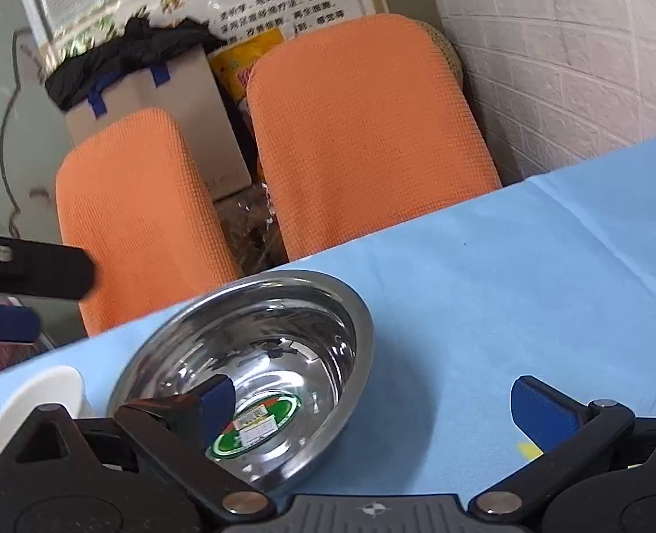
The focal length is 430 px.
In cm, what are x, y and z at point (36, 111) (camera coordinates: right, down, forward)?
(-93.9, -48.3, 108.9)

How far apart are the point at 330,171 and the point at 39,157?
1.079m

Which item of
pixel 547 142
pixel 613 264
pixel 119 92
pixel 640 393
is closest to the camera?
pixel 640 393

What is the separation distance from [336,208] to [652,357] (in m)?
0.613

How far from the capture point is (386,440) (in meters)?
0.182

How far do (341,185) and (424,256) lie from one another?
466 millimetres

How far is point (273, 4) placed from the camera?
97.8 centimetres

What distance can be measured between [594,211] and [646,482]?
25.1 centimetres

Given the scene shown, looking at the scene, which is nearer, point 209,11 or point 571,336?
point 571,336

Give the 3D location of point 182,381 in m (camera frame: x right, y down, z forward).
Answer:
(-0.082, 0.063, 0.225)

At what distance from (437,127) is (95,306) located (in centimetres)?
73.0

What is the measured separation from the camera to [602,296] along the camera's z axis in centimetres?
19.5

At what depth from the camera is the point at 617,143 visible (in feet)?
1.553

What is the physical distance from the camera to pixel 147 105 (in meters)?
0.917

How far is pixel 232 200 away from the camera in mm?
998

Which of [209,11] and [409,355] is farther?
[209,11]

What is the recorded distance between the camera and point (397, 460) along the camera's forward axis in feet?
0.564

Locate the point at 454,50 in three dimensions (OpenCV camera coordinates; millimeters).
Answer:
(304, -544, 962)

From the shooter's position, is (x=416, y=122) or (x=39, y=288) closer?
(x=39, y=288)

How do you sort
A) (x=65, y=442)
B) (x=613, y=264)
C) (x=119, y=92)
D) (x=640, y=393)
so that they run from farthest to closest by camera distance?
(x=119, y=92) > (x=613, y=264) > (x=640, y=393) > (x=65, y=442)

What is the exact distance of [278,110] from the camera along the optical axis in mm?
700

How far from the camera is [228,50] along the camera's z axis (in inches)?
38.67

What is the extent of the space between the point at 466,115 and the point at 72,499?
29.32 inches
